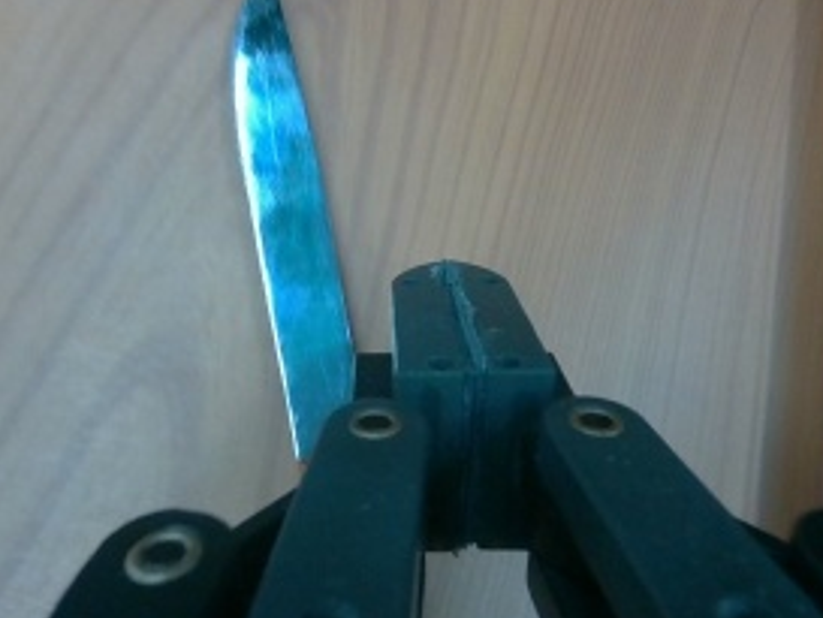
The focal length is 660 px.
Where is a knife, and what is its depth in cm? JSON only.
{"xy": [272, 134], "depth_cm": 14.1}
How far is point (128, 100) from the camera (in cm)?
14.5
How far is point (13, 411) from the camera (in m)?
0.120
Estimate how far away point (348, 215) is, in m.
0.138
